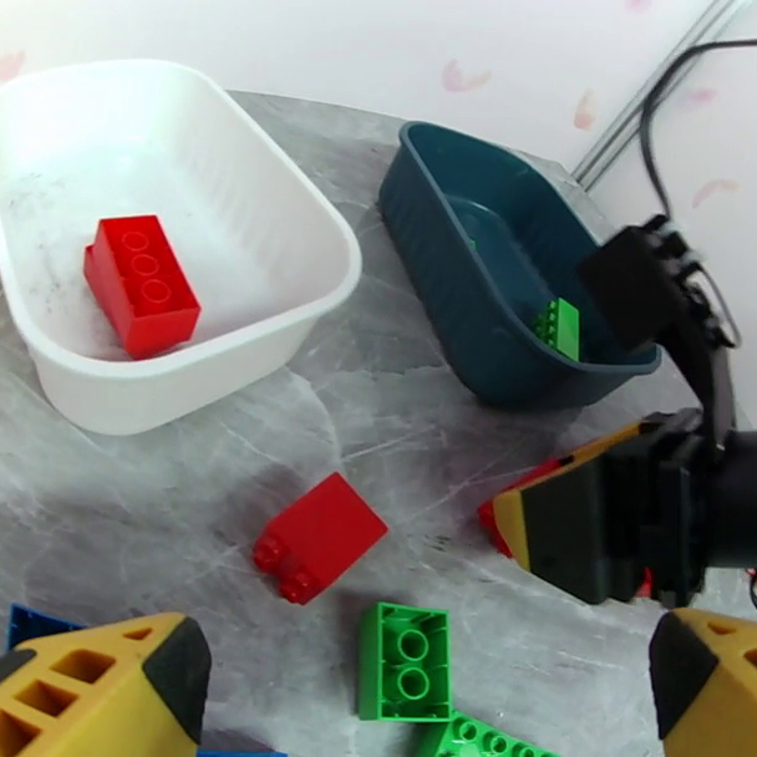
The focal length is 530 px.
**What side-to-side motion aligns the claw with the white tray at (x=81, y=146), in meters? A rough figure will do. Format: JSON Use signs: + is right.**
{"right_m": -0.23}

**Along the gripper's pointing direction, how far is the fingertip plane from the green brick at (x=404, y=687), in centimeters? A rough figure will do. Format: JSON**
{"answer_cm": 5}

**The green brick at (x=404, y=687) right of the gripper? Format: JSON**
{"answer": false}

